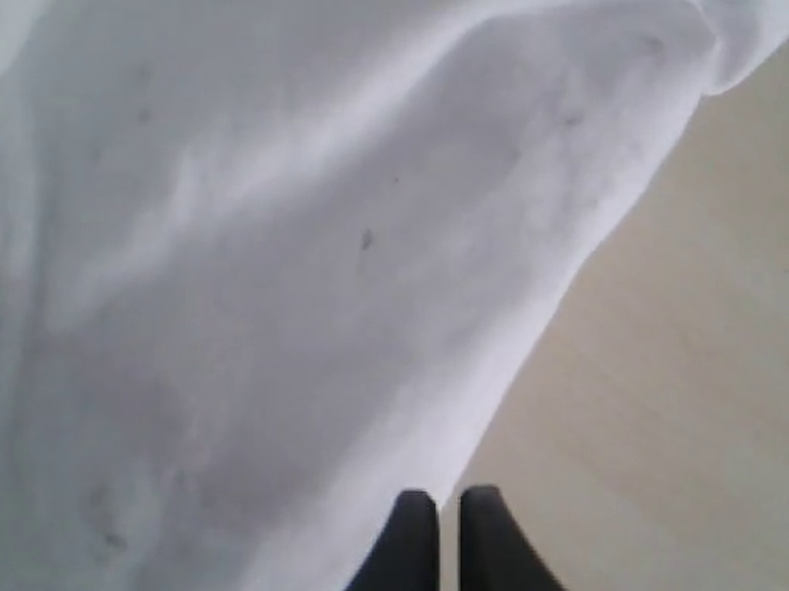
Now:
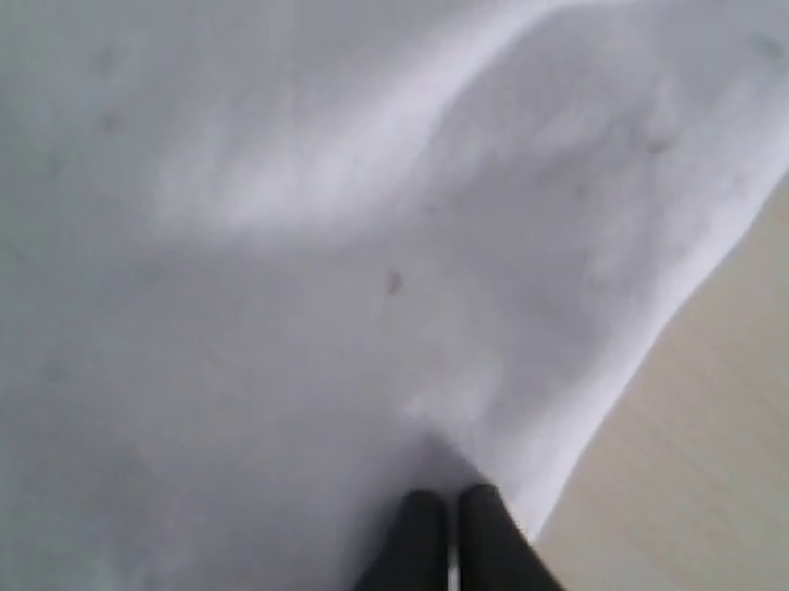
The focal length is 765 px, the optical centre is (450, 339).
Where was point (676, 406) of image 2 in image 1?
[600, 332]
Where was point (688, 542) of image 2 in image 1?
[616, 451]
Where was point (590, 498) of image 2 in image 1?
[528, 415]
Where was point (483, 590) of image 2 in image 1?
on the gripper
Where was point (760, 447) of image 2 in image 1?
[675, 366]
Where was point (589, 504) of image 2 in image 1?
[527, 421]
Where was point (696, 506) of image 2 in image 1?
[621, 419]
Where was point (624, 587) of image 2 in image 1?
[561, 492]
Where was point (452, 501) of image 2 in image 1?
on the gripper
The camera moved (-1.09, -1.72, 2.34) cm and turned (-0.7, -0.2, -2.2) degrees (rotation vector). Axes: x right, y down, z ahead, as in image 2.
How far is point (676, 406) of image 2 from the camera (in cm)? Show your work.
In image 1: (600, 332)
Lens distortion: small
Corrected for the turn = (600, 332) rotated by (0.7, 0.2, 2.2) degrees = (603, 328)
Shift in y = 328 - 406 = -78 px
Pixels from centre = 328 - 339 = -11 px
Depth = (focal length · move down - pixels from centre · move ahead) / shift = (765 · (-1.72) - (-11) · 2.34) / (-78) = (-1315.8 - (-25.74)) / (-78) = -1290.06 / (-78) = 16.5 cm
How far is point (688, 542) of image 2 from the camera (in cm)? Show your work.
In image 1: (616, 451)
Lens distortion: small
Corrected for the turn = (616, 451) rotated by (0.7, 0.2, 2.2) degrees = (614, 448)
Shift in y = 448 - 542 = -94 px
Pixels from centre = 448 - 339 = 109 px
Depth = (focal length · move down - pixels from centre · move ahead) / shift = (765 · (-1.72) - 109 · 2.34) / (-94) = (-1315.8 - 255.06) / (-94) = -1570.86 / (-94) = 16.7 cm
